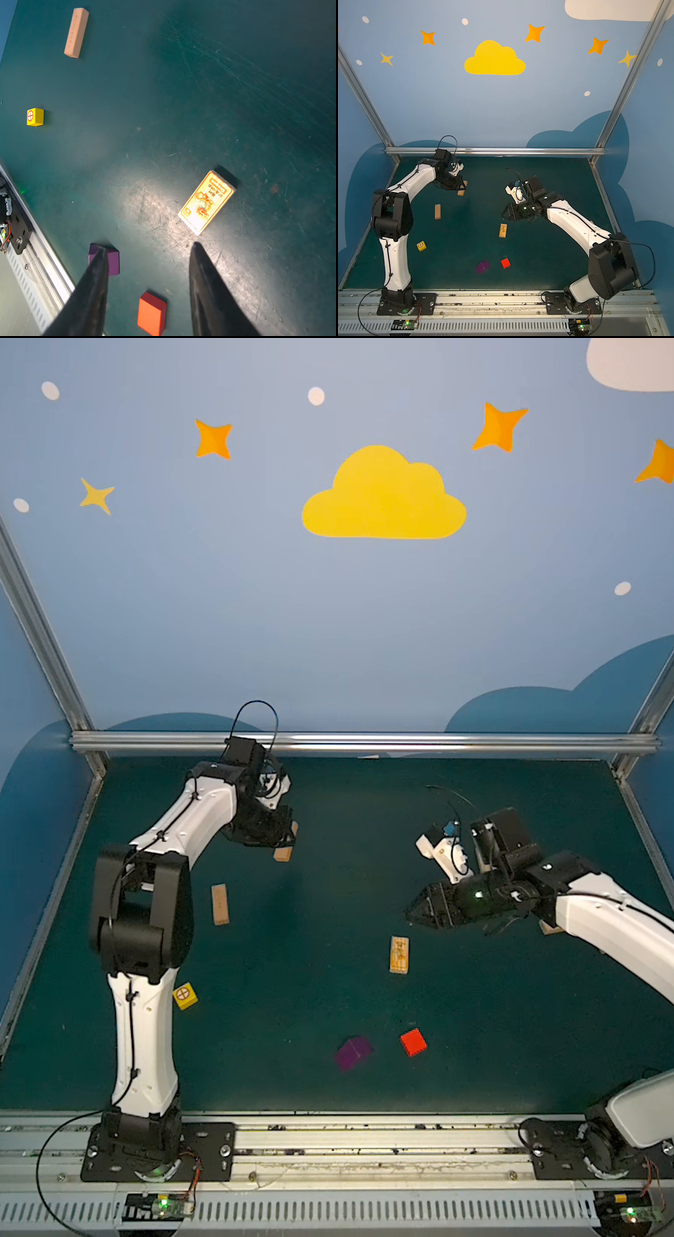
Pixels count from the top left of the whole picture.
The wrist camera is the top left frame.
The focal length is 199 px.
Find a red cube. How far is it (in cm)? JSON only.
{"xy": [150, 315], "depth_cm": 23.0}
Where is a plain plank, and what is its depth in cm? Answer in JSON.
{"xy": [76, 32], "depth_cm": 34.1}
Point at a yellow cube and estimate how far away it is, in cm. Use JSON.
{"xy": [35, 117], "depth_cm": 39.1}
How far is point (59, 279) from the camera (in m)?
0.35
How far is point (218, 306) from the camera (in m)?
0.06
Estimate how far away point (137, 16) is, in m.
0.29
